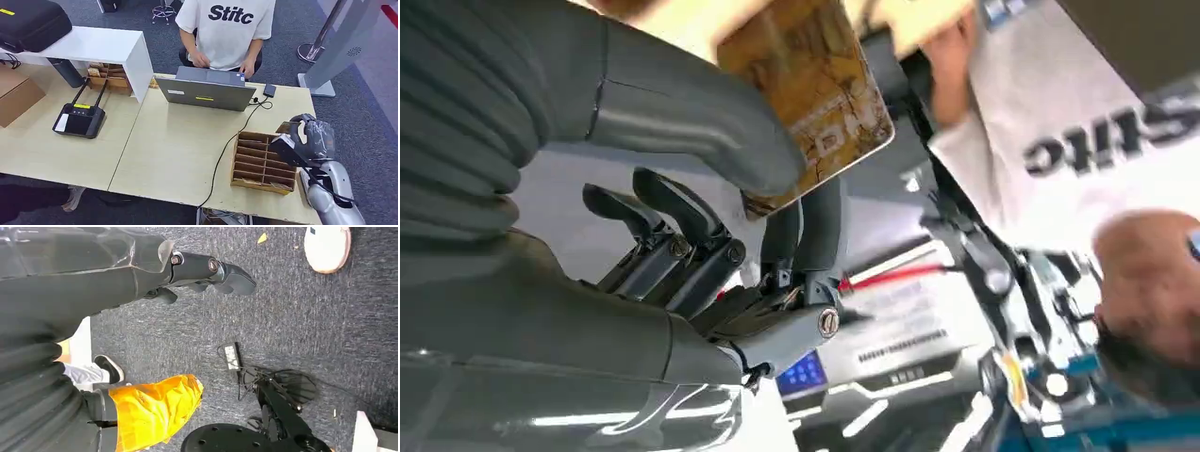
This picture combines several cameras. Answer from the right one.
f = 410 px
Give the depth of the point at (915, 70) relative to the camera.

88.3 centimeters

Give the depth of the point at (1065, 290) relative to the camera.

372.8 centimeters

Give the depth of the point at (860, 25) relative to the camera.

42.3 centimeters

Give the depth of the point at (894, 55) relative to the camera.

48.5 centimeters

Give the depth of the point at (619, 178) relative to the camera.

201.7 centimeters

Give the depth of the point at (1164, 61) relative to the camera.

16.8 centimeters

